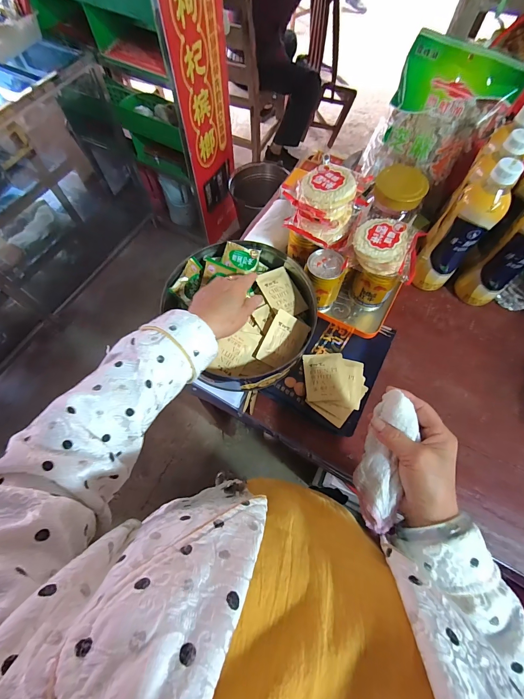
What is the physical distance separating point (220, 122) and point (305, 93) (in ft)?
2.022

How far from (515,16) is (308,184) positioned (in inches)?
13.21

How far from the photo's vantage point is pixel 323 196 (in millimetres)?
399

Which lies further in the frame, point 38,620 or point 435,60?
point 435,60

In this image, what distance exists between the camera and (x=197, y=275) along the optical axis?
458 millimetres

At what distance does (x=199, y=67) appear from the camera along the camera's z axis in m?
0.924

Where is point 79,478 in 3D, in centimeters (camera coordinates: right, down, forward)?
(-14.6, 10.2, 23.5)

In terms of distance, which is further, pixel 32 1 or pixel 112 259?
pixel 112 259

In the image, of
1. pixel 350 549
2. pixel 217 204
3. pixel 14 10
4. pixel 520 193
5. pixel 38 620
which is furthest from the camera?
pixel 217 204

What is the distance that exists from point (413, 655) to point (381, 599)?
29 mm

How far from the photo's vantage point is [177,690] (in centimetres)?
11.9

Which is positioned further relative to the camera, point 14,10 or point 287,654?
point 14,10

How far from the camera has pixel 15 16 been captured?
2.845ft

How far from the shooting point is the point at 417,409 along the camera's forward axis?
0.320 m

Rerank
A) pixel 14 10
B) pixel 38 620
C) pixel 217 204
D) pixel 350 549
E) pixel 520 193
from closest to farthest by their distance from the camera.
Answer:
1. pixel 38 620
2. pixel 350 549
3. pixel 520 193
4. pixel 14 10
5. pixel 217 204

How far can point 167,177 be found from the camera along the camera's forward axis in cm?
130.8

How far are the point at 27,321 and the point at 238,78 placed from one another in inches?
54.88

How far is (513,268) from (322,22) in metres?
1.544

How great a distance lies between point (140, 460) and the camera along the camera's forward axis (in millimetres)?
1171

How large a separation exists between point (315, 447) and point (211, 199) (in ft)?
4.034

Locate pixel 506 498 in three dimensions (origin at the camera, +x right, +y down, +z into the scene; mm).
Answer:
(307, 188, 394)

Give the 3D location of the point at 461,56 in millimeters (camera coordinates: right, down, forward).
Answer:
(282, -419, 443)

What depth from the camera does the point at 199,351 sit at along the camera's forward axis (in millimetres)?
326
